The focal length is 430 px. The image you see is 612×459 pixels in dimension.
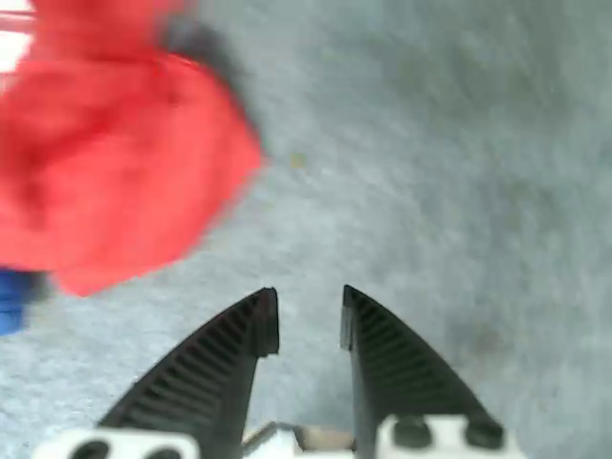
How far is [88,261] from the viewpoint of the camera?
0.526 ft

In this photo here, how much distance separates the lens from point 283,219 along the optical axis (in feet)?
0.615

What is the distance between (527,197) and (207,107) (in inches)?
5.25

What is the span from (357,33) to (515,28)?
52 millimetres

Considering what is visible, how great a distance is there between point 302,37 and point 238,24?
2.1 centimetres

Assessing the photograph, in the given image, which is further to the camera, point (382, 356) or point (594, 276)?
point (594, 276)

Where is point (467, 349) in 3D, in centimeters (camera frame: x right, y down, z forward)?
(9.4, 6.8, 24.2)

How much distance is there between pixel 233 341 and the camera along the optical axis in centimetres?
10.5

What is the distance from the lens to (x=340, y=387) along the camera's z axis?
251 mm

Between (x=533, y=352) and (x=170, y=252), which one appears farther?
(x=533, y=352)

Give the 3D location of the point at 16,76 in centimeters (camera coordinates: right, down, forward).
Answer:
(-8.1, -4.3, 12.5)

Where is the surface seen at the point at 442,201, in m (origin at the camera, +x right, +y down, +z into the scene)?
(0.060, -0.011, 0.182)

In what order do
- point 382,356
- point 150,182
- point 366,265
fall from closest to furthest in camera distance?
point 382,356
point 150,182
point 366,265

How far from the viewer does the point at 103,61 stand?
0.432 feet

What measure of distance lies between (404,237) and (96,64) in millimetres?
135

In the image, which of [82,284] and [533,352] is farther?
[533,352]

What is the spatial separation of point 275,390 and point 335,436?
0.049 metres

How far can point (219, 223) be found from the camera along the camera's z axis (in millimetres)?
189

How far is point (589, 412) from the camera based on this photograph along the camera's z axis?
282mm

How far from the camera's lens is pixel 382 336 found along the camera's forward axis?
0.108 m

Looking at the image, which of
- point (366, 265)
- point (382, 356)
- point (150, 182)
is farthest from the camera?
point (366, 265)

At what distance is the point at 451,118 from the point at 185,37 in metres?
0.098

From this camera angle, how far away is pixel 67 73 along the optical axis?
13.3 centimetres
